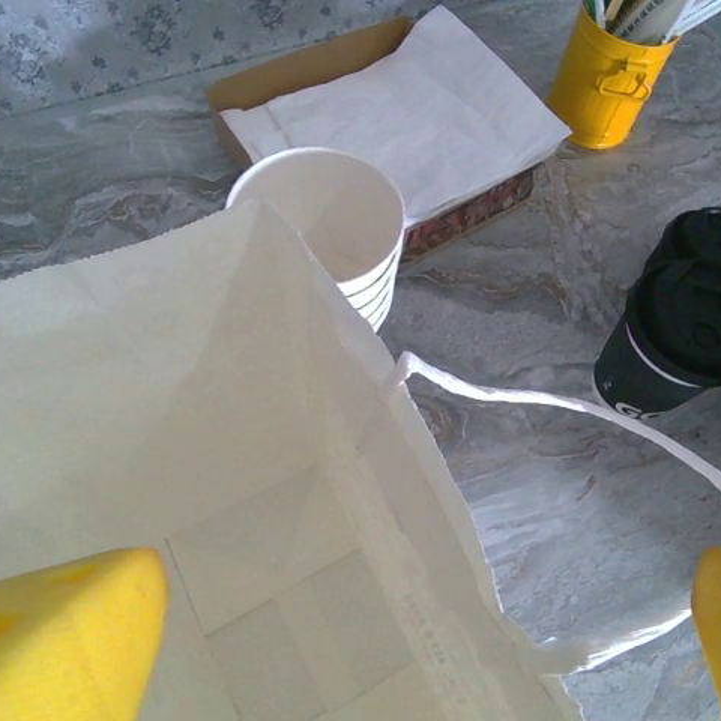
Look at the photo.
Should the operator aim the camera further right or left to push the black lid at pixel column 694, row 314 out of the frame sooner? left
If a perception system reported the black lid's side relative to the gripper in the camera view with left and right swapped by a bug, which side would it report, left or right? left
